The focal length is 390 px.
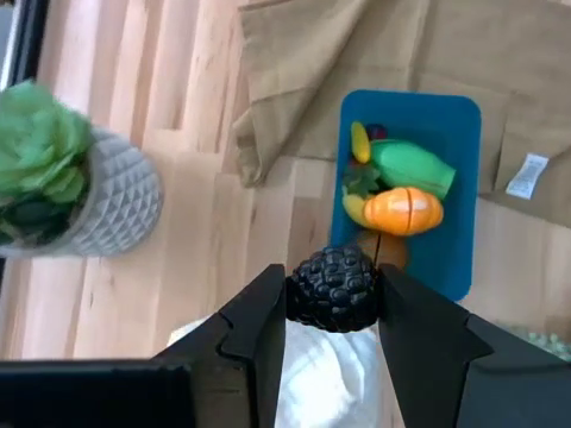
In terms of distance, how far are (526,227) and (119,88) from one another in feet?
1.556

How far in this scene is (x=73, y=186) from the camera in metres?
0.298

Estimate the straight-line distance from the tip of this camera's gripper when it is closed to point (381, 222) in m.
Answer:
0.252

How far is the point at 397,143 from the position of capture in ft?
1.221

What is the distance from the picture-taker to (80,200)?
1.010ft

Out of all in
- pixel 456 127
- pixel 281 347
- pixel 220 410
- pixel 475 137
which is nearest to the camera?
pixel 220 410

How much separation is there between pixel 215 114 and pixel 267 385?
1.308ft

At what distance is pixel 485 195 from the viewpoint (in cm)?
39.5

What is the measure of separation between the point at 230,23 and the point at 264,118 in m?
0.130

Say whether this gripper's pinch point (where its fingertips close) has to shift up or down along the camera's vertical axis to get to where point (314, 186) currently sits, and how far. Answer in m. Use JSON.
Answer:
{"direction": "up", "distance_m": 0.050}

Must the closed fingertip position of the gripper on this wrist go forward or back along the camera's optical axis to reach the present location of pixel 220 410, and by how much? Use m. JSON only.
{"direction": "back", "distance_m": 0.064}

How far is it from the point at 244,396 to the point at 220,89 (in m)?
0.424

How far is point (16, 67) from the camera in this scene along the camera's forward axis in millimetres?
453

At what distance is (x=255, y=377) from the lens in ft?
0.202

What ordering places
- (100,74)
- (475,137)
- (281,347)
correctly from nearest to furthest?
(281,347), (475,137), (100,74)

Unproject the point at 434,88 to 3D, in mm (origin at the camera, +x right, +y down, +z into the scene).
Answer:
(162, -136, 411)

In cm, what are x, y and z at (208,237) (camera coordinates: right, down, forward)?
(-8.3, 2.5, 42.5)

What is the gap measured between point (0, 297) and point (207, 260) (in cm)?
23.9

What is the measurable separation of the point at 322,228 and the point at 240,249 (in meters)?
0.091

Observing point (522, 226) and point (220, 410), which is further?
point (522, 226)

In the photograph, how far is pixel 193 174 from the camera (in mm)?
433

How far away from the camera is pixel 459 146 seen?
1.187 feet

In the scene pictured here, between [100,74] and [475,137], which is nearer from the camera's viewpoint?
[475,137]

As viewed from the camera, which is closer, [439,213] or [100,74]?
[439,213]

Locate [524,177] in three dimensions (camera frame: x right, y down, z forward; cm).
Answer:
(24.7, -3.8, 38.6)

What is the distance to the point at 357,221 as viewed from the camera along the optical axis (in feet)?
1.246

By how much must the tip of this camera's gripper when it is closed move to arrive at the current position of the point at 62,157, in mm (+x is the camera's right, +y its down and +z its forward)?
(-179, -62, 180)
